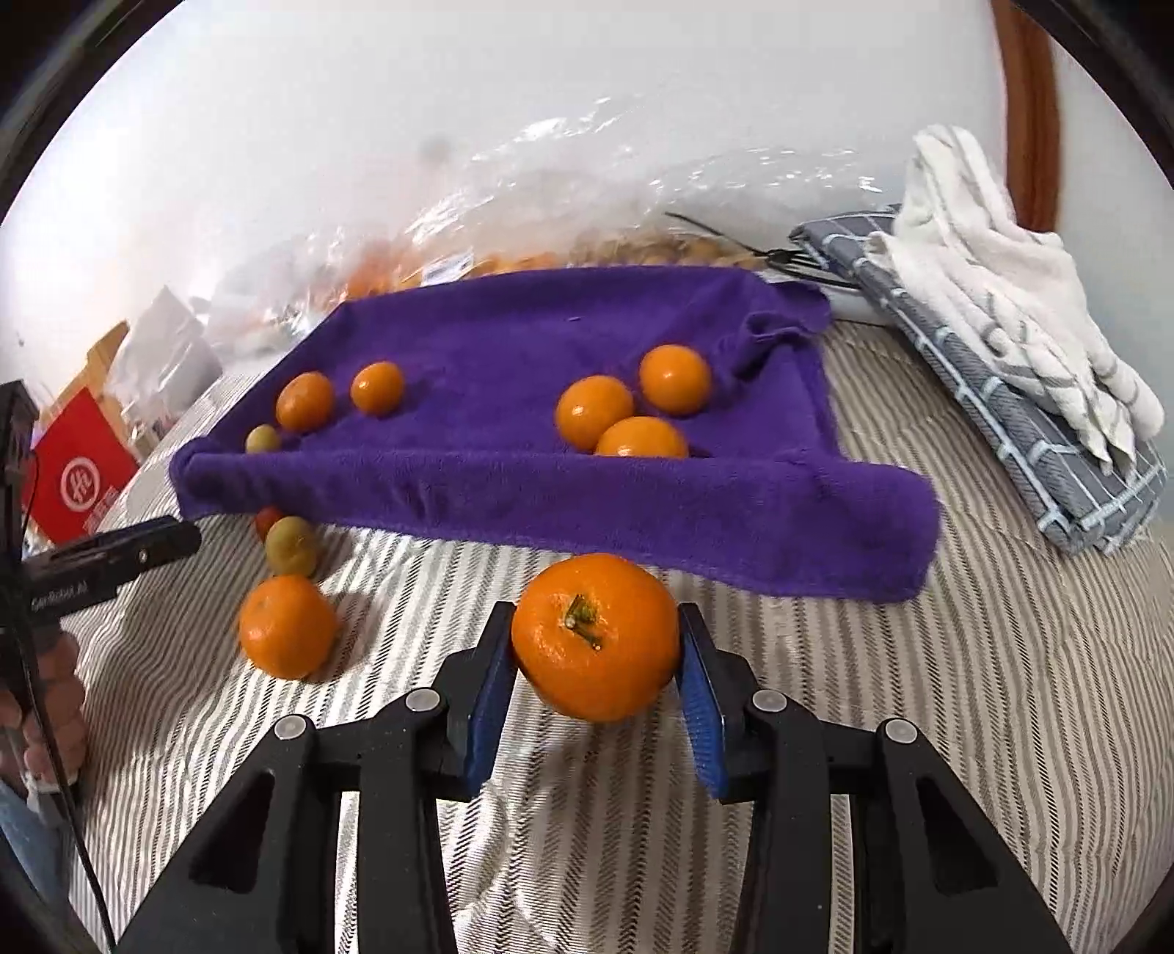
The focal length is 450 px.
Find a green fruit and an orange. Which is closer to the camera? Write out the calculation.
Green fruit: at (291, 544), depth ~ 15.6 cm
Orange: at (593, 630), depth ~ 9.5 cm
Depths: 9.5 < 15.6
Closer to the camera: orange
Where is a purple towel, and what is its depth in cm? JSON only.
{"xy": [764, 508], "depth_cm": 13.4}
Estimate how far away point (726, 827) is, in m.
0.094
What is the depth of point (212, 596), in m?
0.165
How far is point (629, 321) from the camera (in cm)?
28.0
